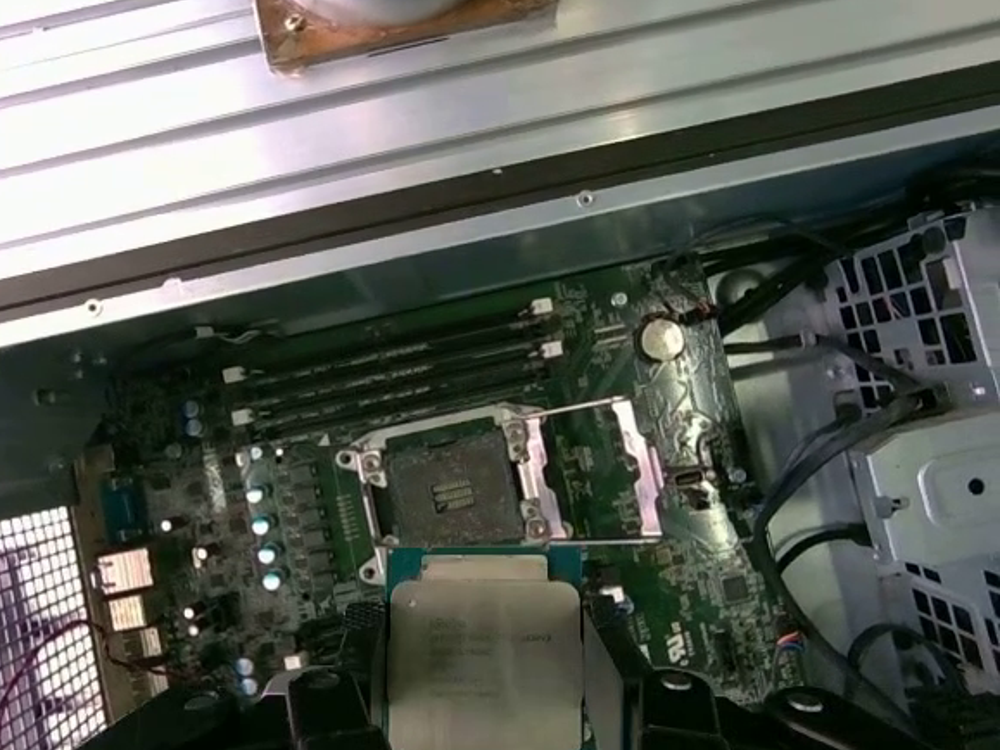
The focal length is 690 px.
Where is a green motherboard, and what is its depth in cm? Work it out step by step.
Pixel: (280, 458)
Edges: (152, 574), (747, 474)
Apparent span = √((747 - 152)² + (574 - 474)²) = 603 px
Real span ≈ 28.3 cm
Distance = focal length · real span / apparent span = 690 · 28.3 / 603 = 32.4 cm
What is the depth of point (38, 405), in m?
0.24
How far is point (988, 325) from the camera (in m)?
0.25
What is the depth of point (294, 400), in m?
0.33
